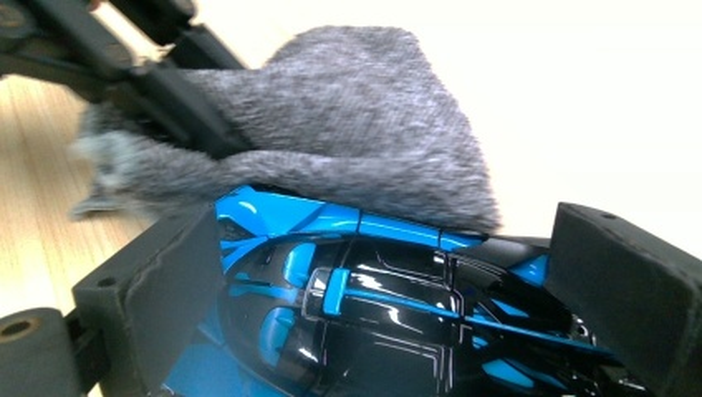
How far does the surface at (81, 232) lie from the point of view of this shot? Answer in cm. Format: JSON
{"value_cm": 13.1}
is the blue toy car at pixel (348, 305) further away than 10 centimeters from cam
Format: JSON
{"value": false}
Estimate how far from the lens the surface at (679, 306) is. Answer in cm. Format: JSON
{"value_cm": 5.4}
